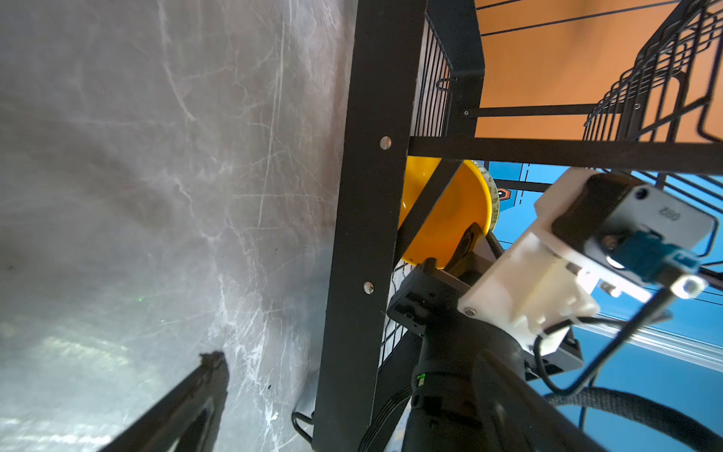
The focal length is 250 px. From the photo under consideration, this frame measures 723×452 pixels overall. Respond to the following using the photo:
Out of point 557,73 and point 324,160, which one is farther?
point 557,73

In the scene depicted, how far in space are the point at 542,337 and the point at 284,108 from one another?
0.648ft

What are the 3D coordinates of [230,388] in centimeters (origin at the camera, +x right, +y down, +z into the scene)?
(-8.1, 10.4, 16.9)

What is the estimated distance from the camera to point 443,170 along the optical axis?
0.516ft

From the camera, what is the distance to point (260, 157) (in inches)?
6.24

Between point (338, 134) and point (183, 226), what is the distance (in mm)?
139

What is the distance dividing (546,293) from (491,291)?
2.5cm

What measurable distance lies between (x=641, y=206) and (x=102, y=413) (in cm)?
24.5

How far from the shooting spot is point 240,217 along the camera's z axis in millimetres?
154

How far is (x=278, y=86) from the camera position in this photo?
6.30 inches

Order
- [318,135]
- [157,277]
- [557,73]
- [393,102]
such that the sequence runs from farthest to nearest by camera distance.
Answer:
[557,73] → [318,135] → [393,102] → [157,277]

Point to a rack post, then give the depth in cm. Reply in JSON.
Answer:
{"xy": [364, 196], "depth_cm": 17.5}

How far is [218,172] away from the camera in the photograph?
0.138 metres

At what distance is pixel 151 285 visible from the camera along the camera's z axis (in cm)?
12.1

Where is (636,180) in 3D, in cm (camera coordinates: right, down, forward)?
(11.8, -1.6, 10.5)

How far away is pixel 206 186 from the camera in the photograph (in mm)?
134

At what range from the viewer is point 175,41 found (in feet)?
0.368

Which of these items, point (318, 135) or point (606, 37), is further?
point (606, 37)
